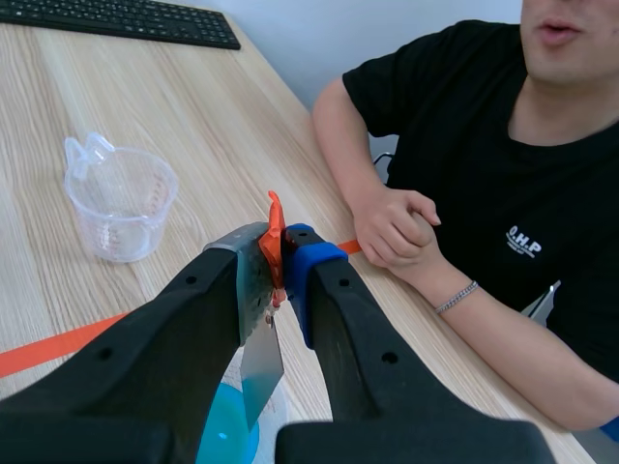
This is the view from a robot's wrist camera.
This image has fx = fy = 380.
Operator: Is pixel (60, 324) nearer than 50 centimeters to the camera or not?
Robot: Yep.
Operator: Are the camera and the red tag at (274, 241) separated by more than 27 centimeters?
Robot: Nope.
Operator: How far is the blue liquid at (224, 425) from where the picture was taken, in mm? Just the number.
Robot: 312
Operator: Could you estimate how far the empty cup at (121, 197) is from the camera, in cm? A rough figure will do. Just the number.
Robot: 40
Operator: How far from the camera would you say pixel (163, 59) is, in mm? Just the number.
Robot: 640
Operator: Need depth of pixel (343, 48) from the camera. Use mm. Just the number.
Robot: 856
